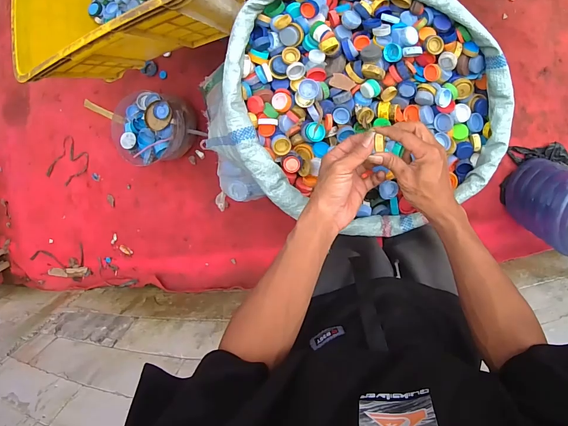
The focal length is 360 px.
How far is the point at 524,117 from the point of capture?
1.060 m

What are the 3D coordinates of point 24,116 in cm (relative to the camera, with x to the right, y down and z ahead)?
(-124.8, -39.8, 133.7)

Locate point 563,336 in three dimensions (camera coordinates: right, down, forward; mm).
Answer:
(649, 325, 641)

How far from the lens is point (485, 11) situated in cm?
97.7

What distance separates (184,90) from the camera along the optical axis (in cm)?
121.6

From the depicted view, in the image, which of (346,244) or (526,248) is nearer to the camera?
(346,244)

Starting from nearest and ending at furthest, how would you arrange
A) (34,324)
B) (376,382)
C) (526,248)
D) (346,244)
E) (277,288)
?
1. (376,382)
2. (277,288)
3. (346,244)
4. (526,248)
5. (34,324)

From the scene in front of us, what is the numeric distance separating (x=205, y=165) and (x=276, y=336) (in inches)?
41.53

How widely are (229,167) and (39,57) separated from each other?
0.540m

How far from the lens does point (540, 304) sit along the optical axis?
809mm

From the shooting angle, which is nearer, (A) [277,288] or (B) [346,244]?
(A) [277,288]

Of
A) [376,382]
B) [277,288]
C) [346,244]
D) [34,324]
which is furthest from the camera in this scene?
[34,324]

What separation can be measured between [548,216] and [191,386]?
102.6cm

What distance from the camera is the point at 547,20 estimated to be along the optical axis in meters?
0.917

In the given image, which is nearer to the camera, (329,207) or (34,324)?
(329,207)

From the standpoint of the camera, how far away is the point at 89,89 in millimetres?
1316

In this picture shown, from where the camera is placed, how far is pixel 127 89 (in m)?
1.272

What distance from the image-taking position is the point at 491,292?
0.357m

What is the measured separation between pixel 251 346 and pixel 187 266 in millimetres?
1146

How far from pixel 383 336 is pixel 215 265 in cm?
109.9

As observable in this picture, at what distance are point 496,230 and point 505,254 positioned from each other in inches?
4.02

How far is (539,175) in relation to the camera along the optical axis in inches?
37.21

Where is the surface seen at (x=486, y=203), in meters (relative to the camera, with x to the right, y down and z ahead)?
(0.731, -0.022, 1.172)
